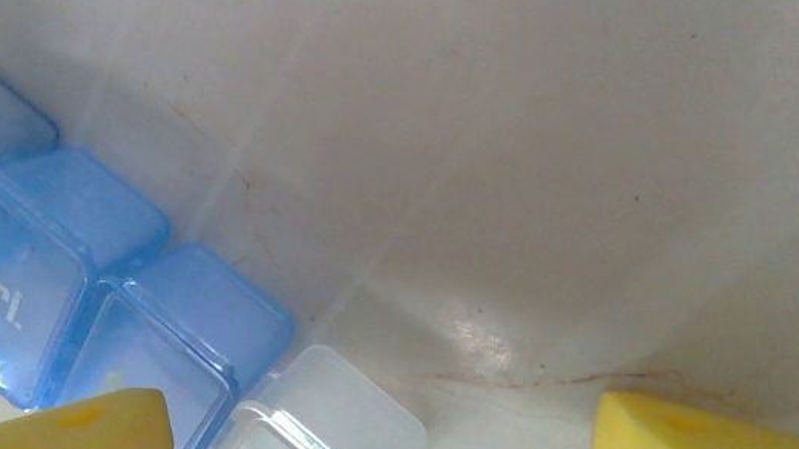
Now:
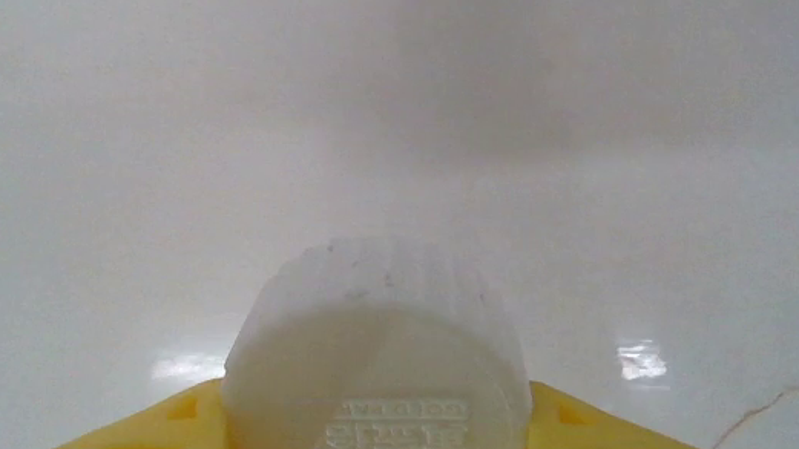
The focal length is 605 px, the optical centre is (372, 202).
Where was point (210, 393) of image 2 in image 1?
moved
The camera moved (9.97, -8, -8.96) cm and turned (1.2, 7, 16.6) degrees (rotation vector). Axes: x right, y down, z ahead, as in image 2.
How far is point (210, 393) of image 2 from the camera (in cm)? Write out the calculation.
In image 1: it moved, so can't triangulate
Depth: about 8.5 cm
